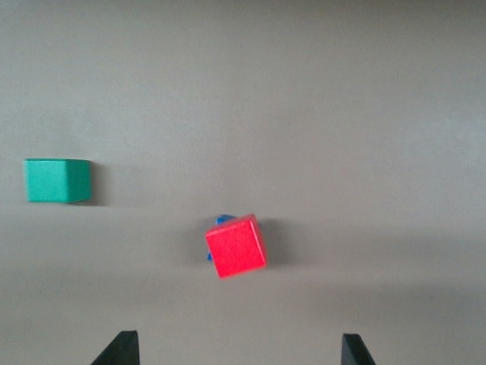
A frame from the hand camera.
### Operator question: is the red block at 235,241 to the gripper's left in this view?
yes

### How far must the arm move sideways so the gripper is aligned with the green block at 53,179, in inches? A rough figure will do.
left by 9

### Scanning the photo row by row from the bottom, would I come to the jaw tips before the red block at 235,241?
yes

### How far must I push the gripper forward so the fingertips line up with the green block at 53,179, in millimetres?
237

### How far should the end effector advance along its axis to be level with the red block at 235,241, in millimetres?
185

